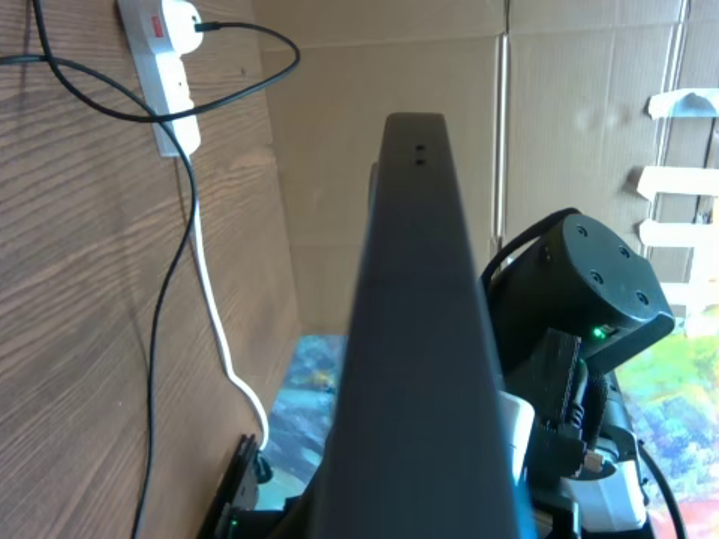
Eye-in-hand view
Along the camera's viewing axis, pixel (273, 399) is 85.8 cm out.
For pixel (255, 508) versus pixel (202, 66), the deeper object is pixel (202, 66).
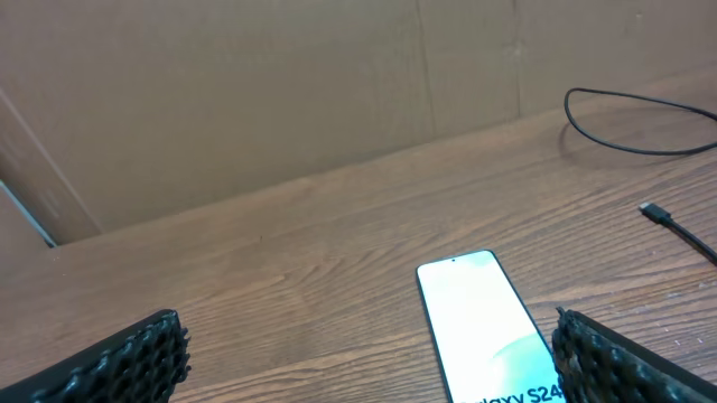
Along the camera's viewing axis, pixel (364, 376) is 27.5 cm out.
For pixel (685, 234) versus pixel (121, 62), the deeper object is pixel (121, 62).
